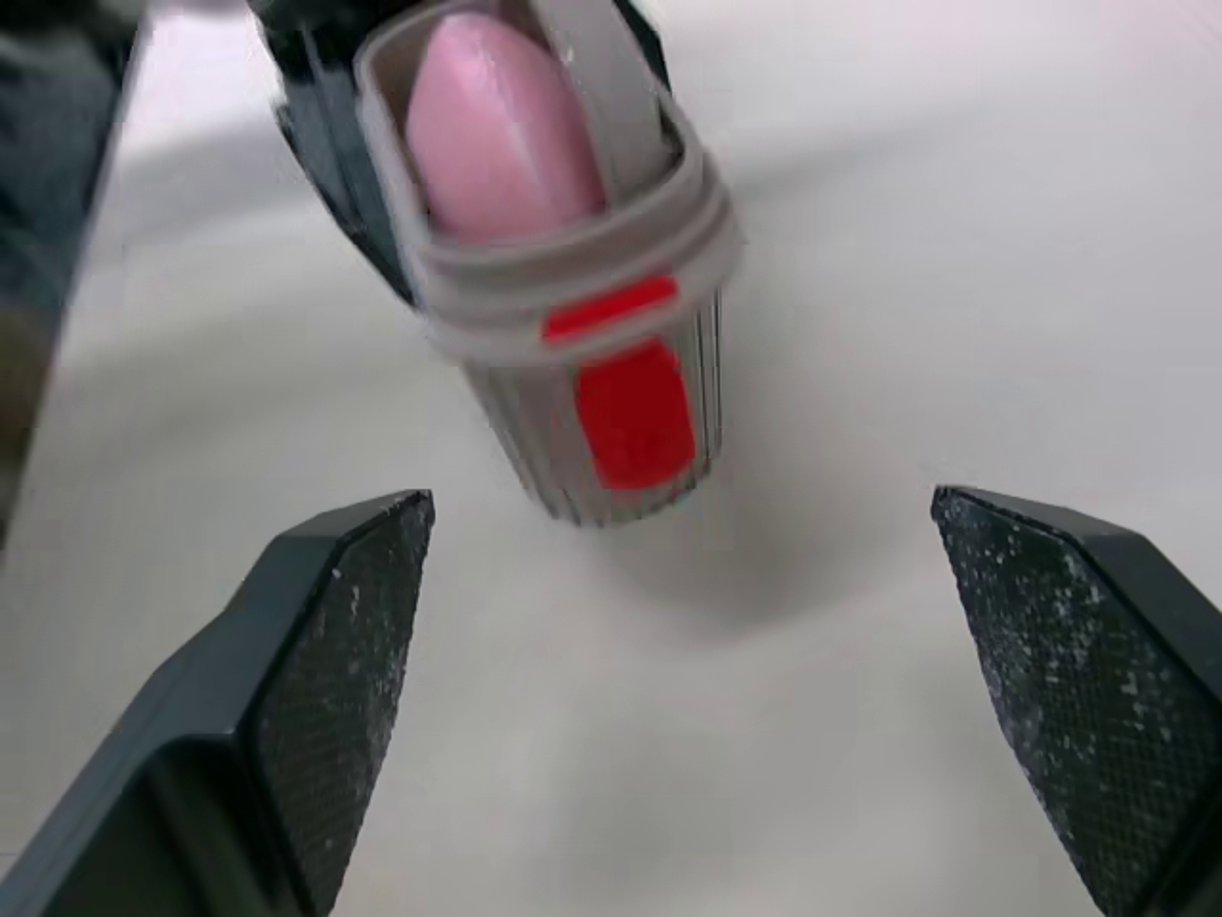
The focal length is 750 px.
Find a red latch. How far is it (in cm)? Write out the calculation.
Location: (640, 413)
Edges: (583, 432), (688, 403)
Span in pixels = √((688 − 583)² + (432 − 403)²) = 109 px
Actual span ≈ 1.7 cm
Depth = focal length × actual span / span in pixels = 750 × 1.7 / 109 = 11.7 cm
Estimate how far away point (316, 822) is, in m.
0.07
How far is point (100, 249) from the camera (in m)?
0.31
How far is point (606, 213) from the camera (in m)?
0.11
